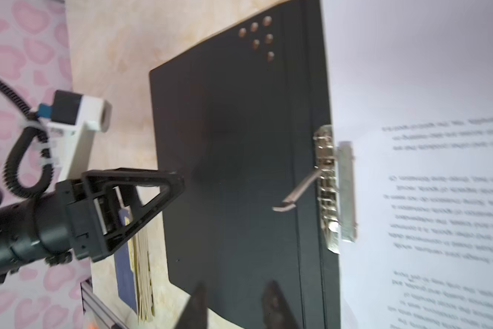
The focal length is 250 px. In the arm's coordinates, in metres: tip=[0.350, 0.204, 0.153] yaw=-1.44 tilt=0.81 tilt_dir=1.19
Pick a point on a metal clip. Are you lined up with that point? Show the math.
Metal clip: at (332, 189)
Where the gripper would land, going straight down: (351, 206)
Gap right in the image: about -0.016 m
Gap up in the image: about 0.010 m
Image right, in the arm's axes = (cos(yaw), sin(yaw)) = (cos(-1.44), sin(-1.44)) = (0.130, -0.991)
Image up, in the arm's axes = (-sin(yaw), cos(yaw)) = (0.991, 0.130)
Move = gap right * image right + gap up * image up = -0.016 * (0.130, -0.991) + 0.010 * (0.991, 0.130) = (0.008, 0.017) m
New position = tip + move = (0.350, 0.204) + (0.008, 0.017) = (0.358, 0.221) m
Length of the move = sqrt(0.008^2 + 0.017^2) = 0.019 m
Lined up (within 0.02 m)? 0.019 < 0.02, so yes
